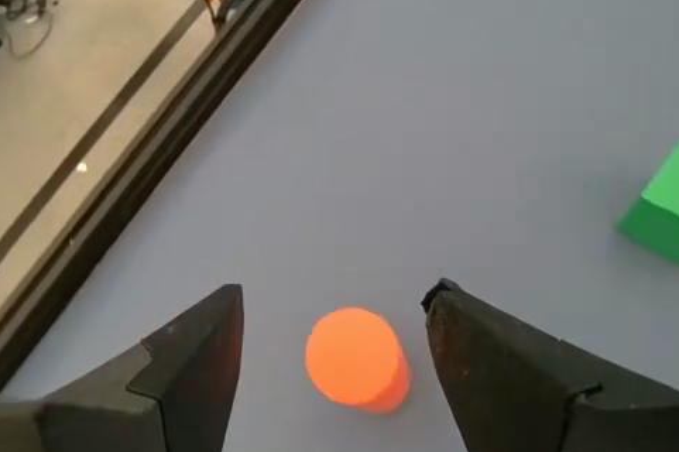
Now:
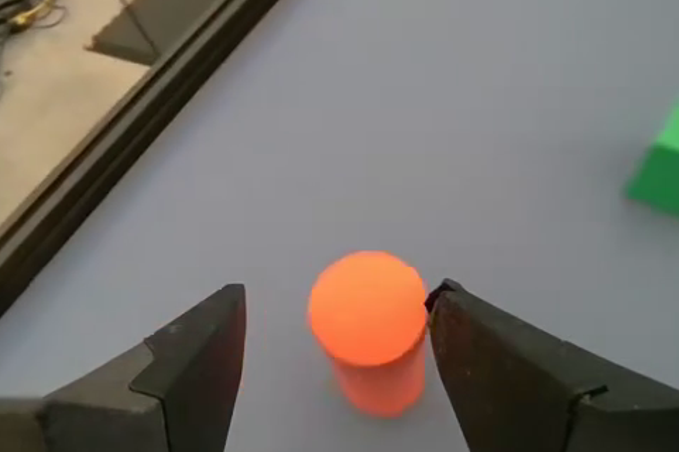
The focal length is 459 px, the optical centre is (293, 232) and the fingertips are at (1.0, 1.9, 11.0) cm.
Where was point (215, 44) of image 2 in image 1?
[259, 27]
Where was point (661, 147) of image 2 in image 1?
[645, 200]
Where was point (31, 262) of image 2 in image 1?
[89, 260]
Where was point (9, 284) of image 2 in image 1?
[72, 280]
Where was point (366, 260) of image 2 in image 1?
[351, 317]
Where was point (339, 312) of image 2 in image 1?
[328, 358]
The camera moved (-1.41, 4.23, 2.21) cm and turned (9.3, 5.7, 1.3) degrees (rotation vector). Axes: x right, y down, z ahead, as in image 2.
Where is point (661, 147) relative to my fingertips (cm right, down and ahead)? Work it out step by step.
Match in image 1: (645, 200)
Lens distortion: small
With the camera's turn undone = (645, 200) rotated by (-9.3, -5.7, -1.3) degrees = (578, 267)
Shift in y = 267 - 147 = 120 px
Pixels from centre = 267 - 232 = 35 px
Depth = (focal length * move down - pixels from centre * move ahead) / shift = (459 * 4.23 - 35 * 2.21) / 120 = (1941.57 - 77.35) / 120 = 1864.22 / 120 = 15.5 cm
Right of the camera: about 12.6 cm
Down from the camera: about -2.9 cm
Offset = (right, down, depth) - fingertips = (12.6, -2.9, 15.5) - (1.0, 1.9, 11.0) = (11.6, -4.8, 4.5) cm
Would the fingertips close on that exact spot? no
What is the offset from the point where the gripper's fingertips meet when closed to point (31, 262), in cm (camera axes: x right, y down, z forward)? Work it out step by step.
Match in image 1: (89, 260)
Lens distortion: small
With the camera's turn undone = (89, 260) rotated by (-9.3, -5.7, -1.3) degrees = (27, 345)
Shift in y = 345 - 262 = 83 px
Pixels from centre = 345 - 232 = 113 px
Depth = (focal length * move down - pixels from centre * move ahead) / shift = (459 * 4.23 - 113 * 2.21) / 83 = (1941.57 - 249.73) / 83 = 1691.84 / 83 = 20.4 cm
Right of the camera = (x - centre x) * depth / focal length = (31 - 293) * 20.4 / 459 = -11.6 cm
Down from the camera = (y - centre y) * depth / focal length = (262 - 232) * 20.4 / 459 = 1.3 cm
Offset = (right, down, depth) - fingertips = (-11.6, 1.3, 20.4) - (1.0, 1.9, 11.0) = (-12.6, -0.6, 9.4) cm
Would the fingertips close on that exact spot? no
